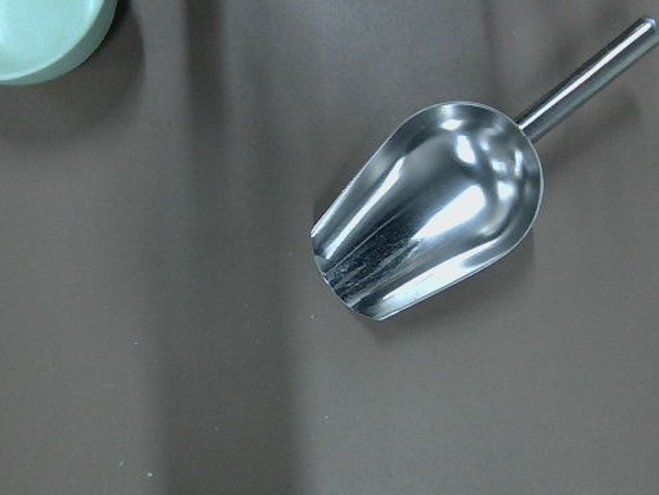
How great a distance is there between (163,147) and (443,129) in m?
0.183

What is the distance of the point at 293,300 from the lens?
1.351ft

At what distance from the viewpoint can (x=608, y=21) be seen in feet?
1.343

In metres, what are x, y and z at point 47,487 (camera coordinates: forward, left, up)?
(0.415, 0.179, -0.153)

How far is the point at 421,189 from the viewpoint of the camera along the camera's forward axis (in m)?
0.386

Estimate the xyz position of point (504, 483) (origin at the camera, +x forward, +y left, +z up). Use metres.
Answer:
(0.393, -0.108, -0.146)

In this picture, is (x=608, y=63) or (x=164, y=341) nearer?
(x=608, y=63)

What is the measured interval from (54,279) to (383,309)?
0.706 ft

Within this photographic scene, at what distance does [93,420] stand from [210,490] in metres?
0.087

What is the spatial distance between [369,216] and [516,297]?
0.106 metres

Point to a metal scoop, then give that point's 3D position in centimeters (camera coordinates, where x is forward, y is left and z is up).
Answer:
(430,210), at (38.7, -6.1, 2.3)

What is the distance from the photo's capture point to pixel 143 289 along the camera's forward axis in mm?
420

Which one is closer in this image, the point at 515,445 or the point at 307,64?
the point at 515,445

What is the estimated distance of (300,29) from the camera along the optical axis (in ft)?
1.395

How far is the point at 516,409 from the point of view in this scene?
15.57 inches

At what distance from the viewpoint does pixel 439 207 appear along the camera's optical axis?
0.386 m

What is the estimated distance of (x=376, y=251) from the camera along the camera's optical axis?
0.394 m
